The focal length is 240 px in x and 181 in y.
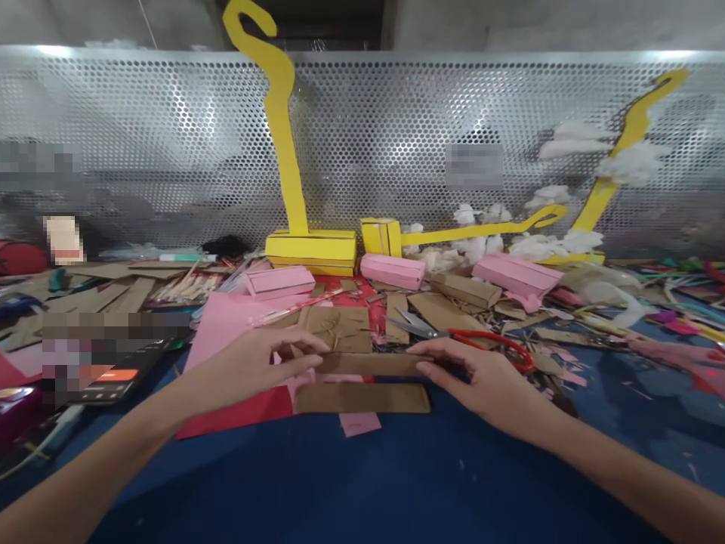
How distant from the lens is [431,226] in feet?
1.848

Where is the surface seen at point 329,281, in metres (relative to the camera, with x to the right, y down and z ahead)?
(-0.072, 0.026, 0.502)

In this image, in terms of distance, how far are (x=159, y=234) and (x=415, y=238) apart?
0.763 m

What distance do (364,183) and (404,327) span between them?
39.0 cm

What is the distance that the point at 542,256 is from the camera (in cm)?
50.6

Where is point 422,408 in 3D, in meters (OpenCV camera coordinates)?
(0.065, 0.198, 0.266)

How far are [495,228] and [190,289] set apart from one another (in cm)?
63.9

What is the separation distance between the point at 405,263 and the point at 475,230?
0.690ft

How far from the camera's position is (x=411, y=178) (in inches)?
20.23

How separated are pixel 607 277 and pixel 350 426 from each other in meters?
0.526

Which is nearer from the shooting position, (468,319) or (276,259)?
(468,319)

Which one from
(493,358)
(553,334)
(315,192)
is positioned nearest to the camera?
(493,358)

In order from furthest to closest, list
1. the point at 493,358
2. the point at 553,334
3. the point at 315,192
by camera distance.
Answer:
1. the point at 315,192
2. the point at 553,334
3. the point at 493,358

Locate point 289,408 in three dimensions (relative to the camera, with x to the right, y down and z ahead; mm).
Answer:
(-81, 200, 259)

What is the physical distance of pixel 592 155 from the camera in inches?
18.84

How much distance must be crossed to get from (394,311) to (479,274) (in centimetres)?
22.5

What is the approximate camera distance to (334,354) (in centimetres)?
29.5

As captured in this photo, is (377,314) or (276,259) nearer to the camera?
(377,314)

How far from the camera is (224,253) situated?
1.840ft

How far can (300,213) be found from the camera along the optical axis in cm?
46.7

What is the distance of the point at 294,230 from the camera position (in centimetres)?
48.8

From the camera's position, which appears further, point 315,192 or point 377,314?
point 315,192

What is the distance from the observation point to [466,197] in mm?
534
